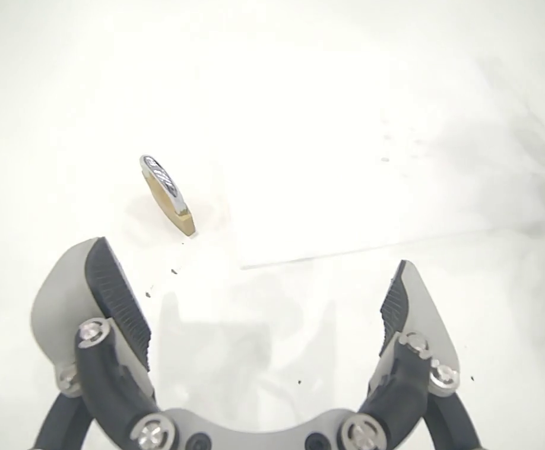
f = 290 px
How much further from the lens than point 94,380 is point 156,79? About 18.5 centimeters.
Depth reading at point 230,5? About 29.6 centimeters.
Which of point 213,189 and the padlock at 165,192 is at the greater distance from the camera? Point 213,189.
